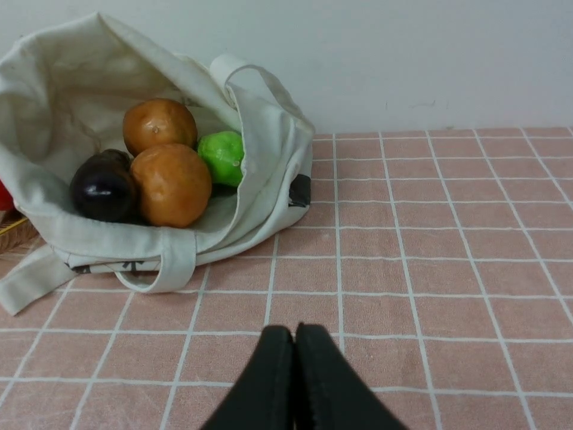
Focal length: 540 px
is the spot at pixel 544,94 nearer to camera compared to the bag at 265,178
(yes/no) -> No.
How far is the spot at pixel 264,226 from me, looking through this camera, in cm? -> It's 38.9 centimetres away.
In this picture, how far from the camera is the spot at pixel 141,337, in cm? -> Looks like 32.9 centimetres.
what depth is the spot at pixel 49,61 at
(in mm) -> That's 369 millimetres.
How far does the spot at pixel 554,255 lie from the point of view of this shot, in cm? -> 39.3 centimetres.
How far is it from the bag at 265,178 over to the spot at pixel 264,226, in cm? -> About 3.6 centimetres apart.
